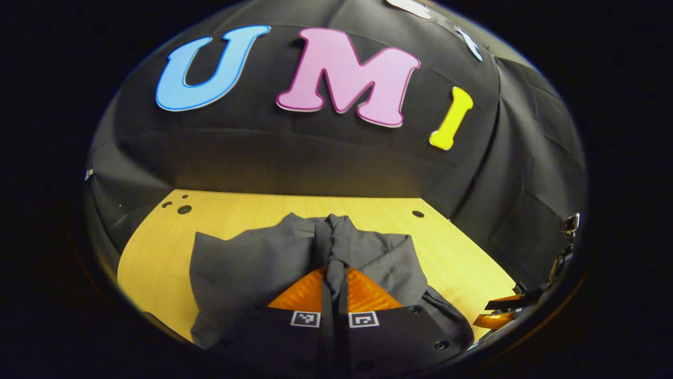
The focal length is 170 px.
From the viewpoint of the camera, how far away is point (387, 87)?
36.0cm

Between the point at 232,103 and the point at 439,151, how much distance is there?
0.707 m

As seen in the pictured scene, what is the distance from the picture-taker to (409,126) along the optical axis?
0.455 metres

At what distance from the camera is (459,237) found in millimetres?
466

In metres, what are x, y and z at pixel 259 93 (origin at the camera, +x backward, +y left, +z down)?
(-0.319, 0.188, -0.282)

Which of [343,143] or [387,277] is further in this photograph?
[343,143]

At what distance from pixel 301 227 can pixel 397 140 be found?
41.3cm

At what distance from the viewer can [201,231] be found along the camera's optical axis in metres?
0.338

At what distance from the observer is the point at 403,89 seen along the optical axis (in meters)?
0.366

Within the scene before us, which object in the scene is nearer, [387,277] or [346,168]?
[387,277]

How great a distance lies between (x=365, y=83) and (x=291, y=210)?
1.540 ft

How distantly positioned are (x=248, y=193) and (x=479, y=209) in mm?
981

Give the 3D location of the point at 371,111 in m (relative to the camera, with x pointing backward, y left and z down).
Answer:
(-0.405, -0.101, -0.255)

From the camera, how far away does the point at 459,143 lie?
529 millimetres

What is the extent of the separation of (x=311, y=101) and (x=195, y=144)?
1.193 feet

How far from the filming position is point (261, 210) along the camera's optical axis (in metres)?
0.481

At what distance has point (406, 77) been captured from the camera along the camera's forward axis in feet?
1.114

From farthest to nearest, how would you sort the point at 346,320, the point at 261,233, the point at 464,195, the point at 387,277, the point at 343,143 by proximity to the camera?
the point at 464,195
the point at 343,143
the point at 261,233
the point at 387,277
the point at 346,320

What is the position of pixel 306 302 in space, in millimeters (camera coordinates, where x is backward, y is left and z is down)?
(-78, 17, 72)

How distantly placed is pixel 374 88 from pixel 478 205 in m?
0.705

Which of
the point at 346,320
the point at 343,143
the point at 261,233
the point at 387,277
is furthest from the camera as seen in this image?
the point at 343,143

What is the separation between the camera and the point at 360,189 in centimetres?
60.7

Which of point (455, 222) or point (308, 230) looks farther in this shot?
point (455, 222)
